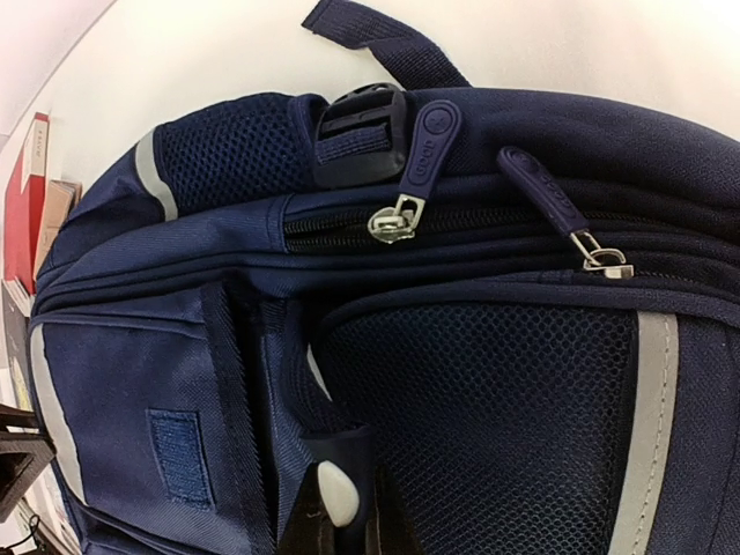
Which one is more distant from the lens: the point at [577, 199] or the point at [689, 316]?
the point at [577, 199]
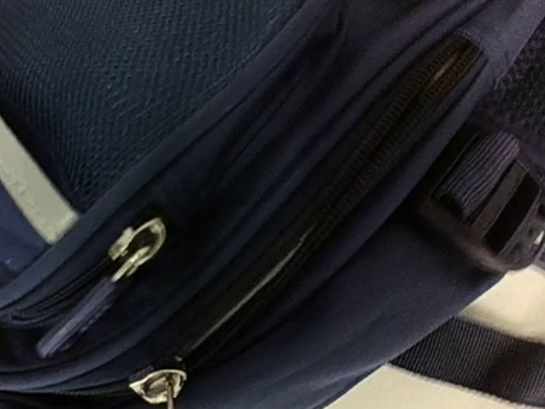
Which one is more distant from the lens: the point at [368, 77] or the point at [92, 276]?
the point at [368, 77]
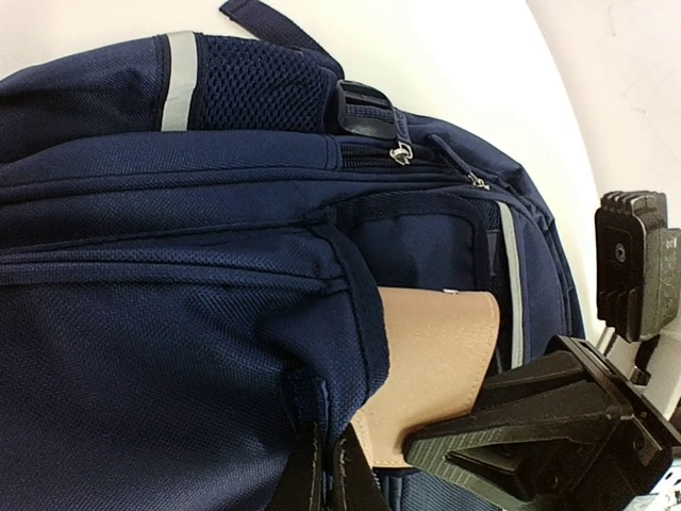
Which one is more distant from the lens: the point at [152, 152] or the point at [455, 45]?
the point at [455, 45]
